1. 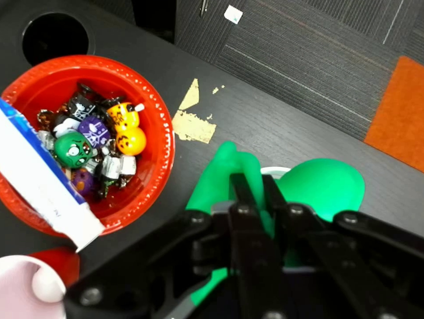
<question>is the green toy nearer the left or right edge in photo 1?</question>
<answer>left</answer>
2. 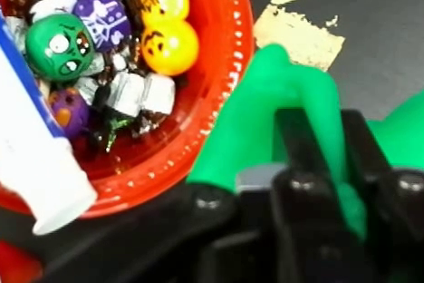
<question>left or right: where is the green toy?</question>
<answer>left</answer>
